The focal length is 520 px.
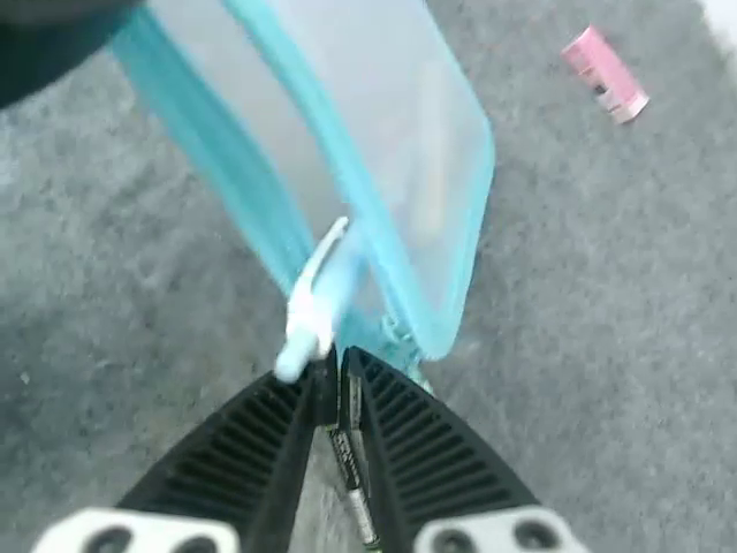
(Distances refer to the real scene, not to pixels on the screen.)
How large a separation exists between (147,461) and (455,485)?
0.21 m

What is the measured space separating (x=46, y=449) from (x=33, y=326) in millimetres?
58

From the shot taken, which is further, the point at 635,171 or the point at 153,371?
the point at 635,171

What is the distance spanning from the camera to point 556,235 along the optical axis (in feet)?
1.05

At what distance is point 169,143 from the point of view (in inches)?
10.42

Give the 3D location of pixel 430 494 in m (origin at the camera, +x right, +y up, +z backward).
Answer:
(0.008, -0.036, -0.086)

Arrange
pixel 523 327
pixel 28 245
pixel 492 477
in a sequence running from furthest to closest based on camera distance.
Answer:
pixel 523 327, pixel 28 245, pixel 492 477

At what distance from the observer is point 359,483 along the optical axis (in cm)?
27.6

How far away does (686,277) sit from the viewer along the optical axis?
34.3 centimetres

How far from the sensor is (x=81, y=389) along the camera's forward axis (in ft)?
0.81

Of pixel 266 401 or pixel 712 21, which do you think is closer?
pixel 266 401

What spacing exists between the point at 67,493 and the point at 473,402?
0.21 m

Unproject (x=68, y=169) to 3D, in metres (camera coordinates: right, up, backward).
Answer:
(-0.149, 0.052, -0.250)

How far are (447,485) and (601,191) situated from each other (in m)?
0.29

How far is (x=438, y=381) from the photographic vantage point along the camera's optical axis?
0.959 feet

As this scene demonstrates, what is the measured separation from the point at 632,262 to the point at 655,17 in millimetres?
166

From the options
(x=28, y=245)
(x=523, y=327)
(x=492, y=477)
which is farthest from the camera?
(x=523, y=327)

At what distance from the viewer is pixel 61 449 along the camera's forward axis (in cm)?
24.4

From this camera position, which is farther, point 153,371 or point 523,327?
point 523,327

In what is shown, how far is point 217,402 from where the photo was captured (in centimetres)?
26.2

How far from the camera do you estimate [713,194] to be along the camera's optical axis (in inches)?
13.90

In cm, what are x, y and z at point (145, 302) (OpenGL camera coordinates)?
(-11.5, -1.2, -25.6)

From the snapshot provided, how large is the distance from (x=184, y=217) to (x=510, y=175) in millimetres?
187
